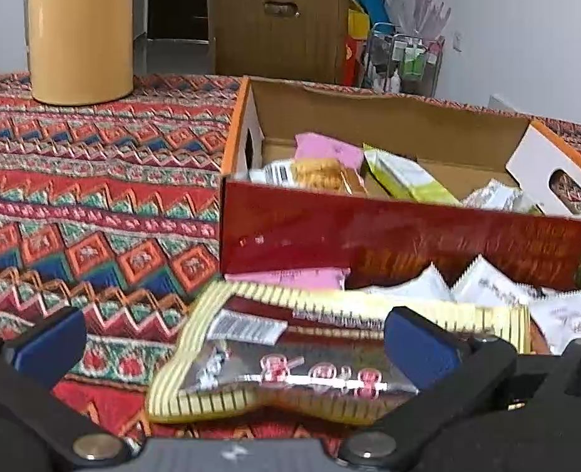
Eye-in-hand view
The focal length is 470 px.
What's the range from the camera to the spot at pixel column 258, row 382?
The spot at pixel column 258, row 382 lies at roughly 187 mm from the camera.
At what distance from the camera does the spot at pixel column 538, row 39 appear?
From the look of it, the spot at pixel column 538, row 39 is 1242 mm from the camera.
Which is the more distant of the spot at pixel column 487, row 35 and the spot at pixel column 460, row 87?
Of the spot at pixel column 487, row 35 and the spot at pixel column 460, row 87, the more distant from the viewpoint is the spot at pixel column 460, row 87.
